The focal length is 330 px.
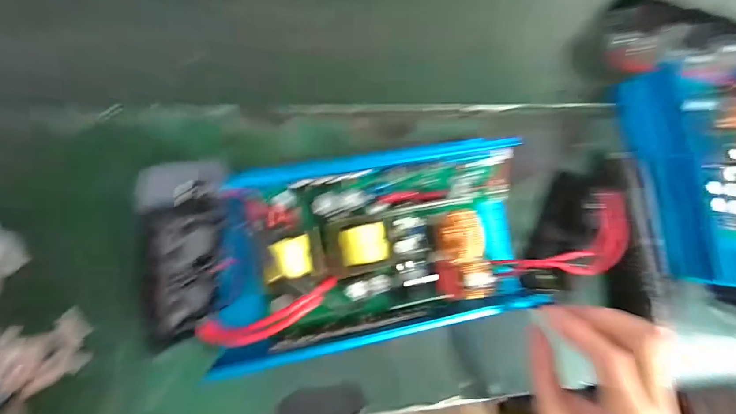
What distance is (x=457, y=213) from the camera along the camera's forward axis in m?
0.274

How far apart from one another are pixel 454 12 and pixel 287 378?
22.04 inches

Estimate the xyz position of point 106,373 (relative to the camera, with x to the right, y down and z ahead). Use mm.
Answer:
(-204, 129, 259)

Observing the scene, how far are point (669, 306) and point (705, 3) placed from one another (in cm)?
112.3

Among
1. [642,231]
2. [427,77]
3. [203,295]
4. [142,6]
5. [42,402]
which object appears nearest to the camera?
[203,295]

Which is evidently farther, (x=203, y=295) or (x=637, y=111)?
(x=637, y=111)

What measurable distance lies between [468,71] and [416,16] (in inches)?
4.84

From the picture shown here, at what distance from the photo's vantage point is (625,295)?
1.069 feet

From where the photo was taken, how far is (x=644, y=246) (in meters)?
0.319

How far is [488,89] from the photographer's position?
1.770 ft

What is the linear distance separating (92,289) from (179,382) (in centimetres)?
10.2

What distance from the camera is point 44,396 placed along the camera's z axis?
10.08 inches

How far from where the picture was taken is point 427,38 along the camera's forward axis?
0.550 metres

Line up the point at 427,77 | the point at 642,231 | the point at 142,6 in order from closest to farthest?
the point at 642,231 < the point at 142,6 < the point at 427,77

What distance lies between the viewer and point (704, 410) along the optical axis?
0.383 metres

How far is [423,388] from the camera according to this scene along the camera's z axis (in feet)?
1.355

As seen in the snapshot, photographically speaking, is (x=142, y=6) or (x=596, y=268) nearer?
(x=596, y=268)

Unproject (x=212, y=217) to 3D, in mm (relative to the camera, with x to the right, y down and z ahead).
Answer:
(-106, 7, 227)

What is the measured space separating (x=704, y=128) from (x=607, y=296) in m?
0.184

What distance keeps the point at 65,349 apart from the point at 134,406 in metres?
0.069

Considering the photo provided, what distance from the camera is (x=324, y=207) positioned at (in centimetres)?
25.6

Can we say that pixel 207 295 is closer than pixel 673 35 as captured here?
Yes

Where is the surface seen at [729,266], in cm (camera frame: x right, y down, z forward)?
(33.1, 5.5, 30.5)
